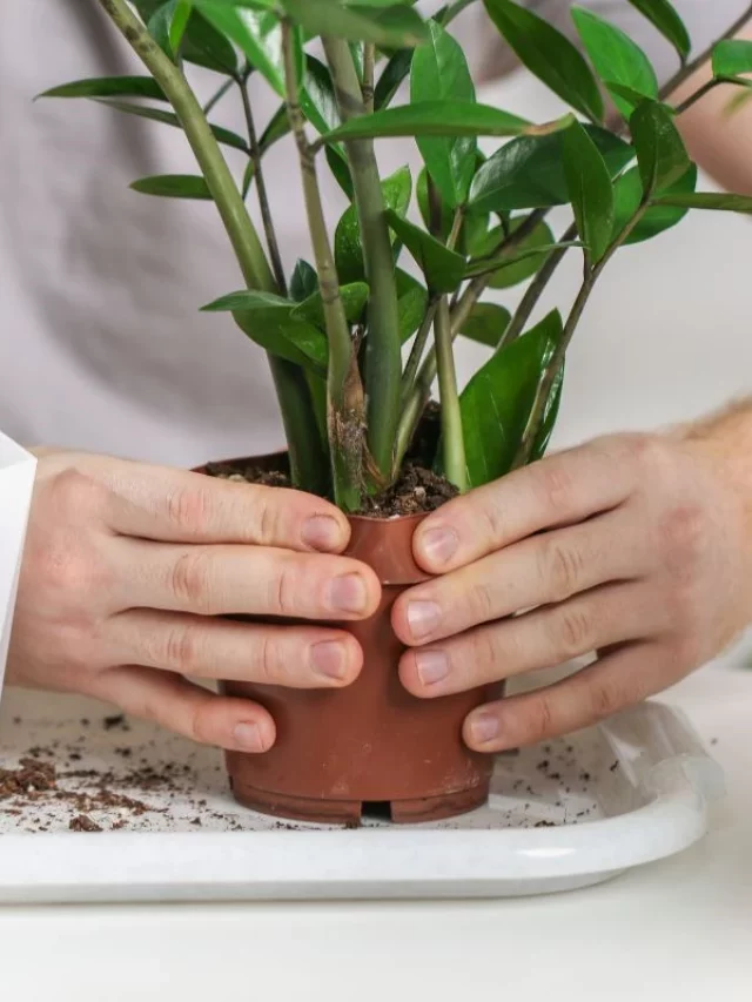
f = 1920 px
Comparing the green leaf at (x=430, y=122) and the brown plastic pot at (x=364, y=720), the smaller distance from the camera belongs to the green leaf.
Between the brown plastic pot at (x=364, y=720) and the green leaf at (x=430, y=122), the distance is 25.8 centimeters.
From the viewpoint of this photo, the plant stem at (x=335, y=315) is 70.3 centimeters away.
The distance between the lens and the pot base is 77.6 centimeters.
Between the plant stem at (x=335, y=315) and the pot base at (x=358, y=807), the distance is 20.5 centimeters.
The spot at (x=317, y=768) appears at a camera distance of 77.3 centimeters.
A string stretched from the spot at (x=317, y=768) to the spot at (x=71, y=517) would measure 14.7 centimeters.
